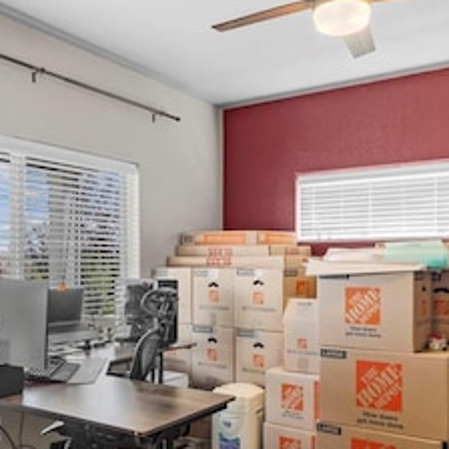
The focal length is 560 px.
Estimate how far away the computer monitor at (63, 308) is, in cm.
309.2
